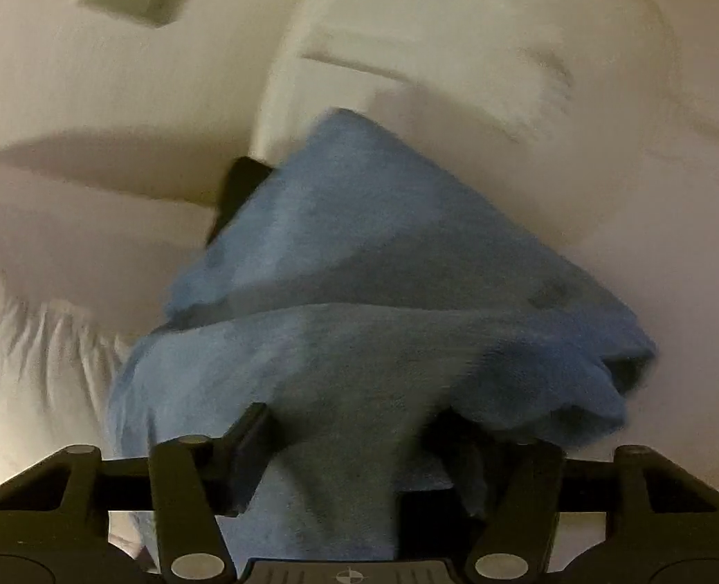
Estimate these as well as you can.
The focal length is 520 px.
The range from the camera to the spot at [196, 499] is 3 inches.
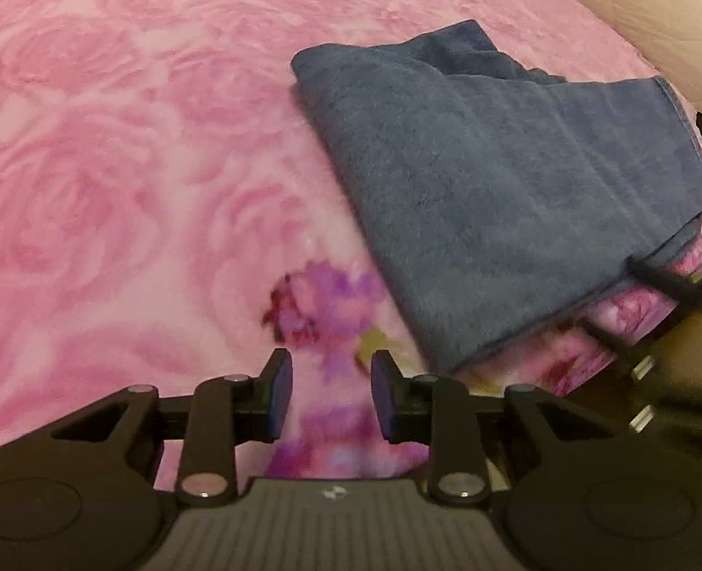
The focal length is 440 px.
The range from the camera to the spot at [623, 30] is 32 inches.
